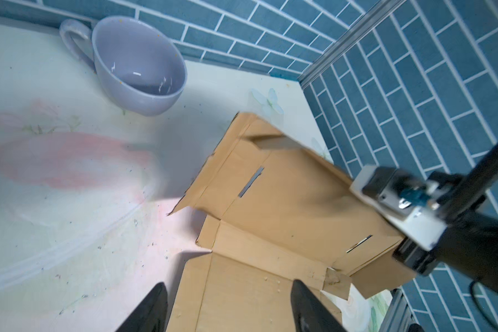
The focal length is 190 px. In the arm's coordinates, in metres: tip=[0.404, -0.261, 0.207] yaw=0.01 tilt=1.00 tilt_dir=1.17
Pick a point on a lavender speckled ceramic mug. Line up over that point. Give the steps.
Lavender speckled ceramic mug: at (138, 64)
Where the gripper would land: (145, 278)
Error right in the picture ≈ -0.067 m
Error up in the picture ≈ 0.293 m
Picture right, in the arm's axes = (cos(yaw), sin(yaw)) = (cos(0.01), sin(0.01)) = (1.000, 0.010)
Picture up, in the arm's axes = (-sin(yaw), cos(yaw)) = (-0.010, 1.000)
Move = error right × picture right + error up × picture up = -0.067 × (1.000, 0.010) + 0.293 × (-0.010, 1.000) = (-0.070, 0.292) m
New position = tip + move = (0.404, -0.261) + (-0.070, 0.292) = (0.334, 0.031) m
Length of the move = √((-0.070)² + 0.292²) = 0.300 m
Lined up before the move (within 0.02 m)? 0.300 ≥ 0.02, so no
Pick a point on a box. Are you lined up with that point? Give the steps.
Box: at (287, 225)
Where the gripper would land: (145, 278)
Error right in the picture ≈ 0.200 m
Error up in the picture ≈ 0.071 m
Picture right, in the arm's axes = (cos(yaw), sin(yaw)) = (cos(0.01), sin(0.01)) = (1.000, 0.010)
Picture up, in the arm's axes = (-sin(yaw), cos(yaw)) = (-0.010, 1.000)
Move = error right × picture right + error up × picture up = 0.200 × (1.000, 0.010) + 0.071 × (-0.010, 1.000) = (0.199, 0.073) m
New position = tip + move = (0.404, -0.261) + (0.199, 0.073) = (0.603, -0.188) m
Length of the move = √(0.199² + 0.073²) = 0.212 m
Lined up (within 0.02 m)? 0.212 ≥ 0.02, so no
